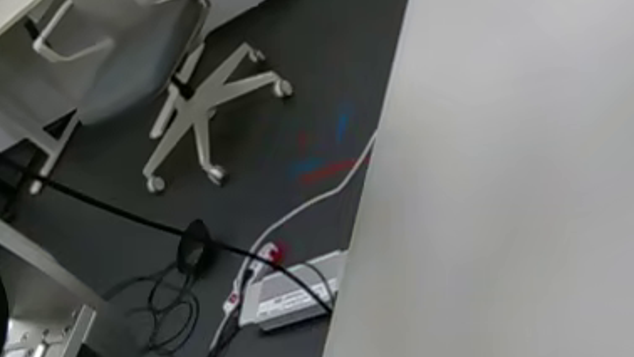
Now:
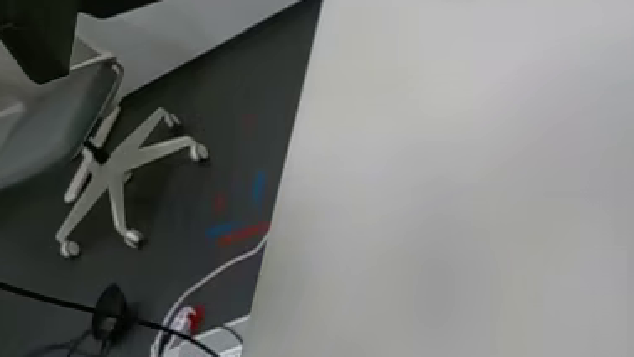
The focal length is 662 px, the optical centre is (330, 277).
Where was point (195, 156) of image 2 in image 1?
[279, 93]
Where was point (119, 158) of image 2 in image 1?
[204, 94]
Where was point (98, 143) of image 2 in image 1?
[183, 78]
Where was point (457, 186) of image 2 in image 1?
[579, 109]
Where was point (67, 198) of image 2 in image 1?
[153, 134]
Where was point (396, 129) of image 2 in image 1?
[511, 50]
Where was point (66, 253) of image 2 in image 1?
[152, 188]
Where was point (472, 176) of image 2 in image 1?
[597, 99]
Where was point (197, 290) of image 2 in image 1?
[279, 227]
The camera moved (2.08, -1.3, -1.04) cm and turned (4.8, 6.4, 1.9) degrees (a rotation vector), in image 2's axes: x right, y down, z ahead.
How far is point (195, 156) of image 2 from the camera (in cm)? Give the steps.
Same point in image 1: (279, 93)
Lens distortion: small
Without the rotation = (279, 93) rotated by (-4.8, -6.4, -1.9) degrees = (200, 152)
Disparity in x = 200 − 195 = 5 px, too small to triangulate
Depth by eye ≈ 238.7 cm
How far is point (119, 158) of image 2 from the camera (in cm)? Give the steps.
Same point in image 1: (204, 94)
Lens distortion: small
Without the rotation = (204, 94) rotated by (-4.8, -6.4, -1.9) degrees = (123, 154)
Disparity in x = 123 − 119 = 4 px, too small to triangulate
Depth by eye ≈ 241.1 cm
